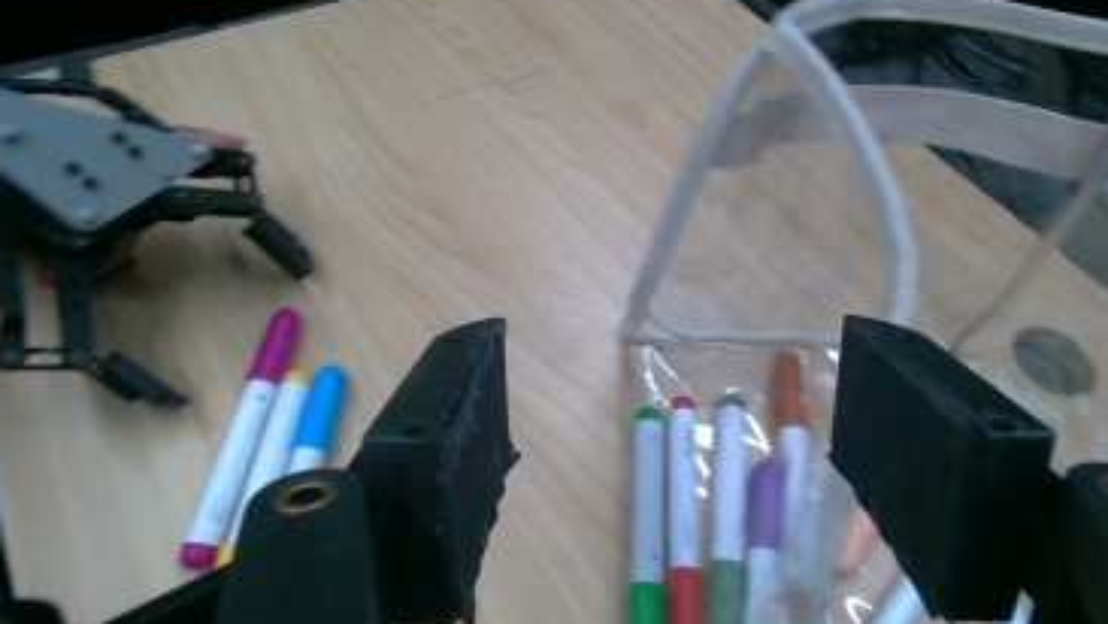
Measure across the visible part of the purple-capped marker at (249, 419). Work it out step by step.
Real size ≈ 13.1 cm
Edge pixels: (194, 566), (292, 309)
Apparent size = √((292 - 194)² + (566 - 309)²) = 275 px
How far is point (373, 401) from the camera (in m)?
0.341
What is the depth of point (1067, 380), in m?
0.393
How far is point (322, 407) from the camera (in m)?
0.321
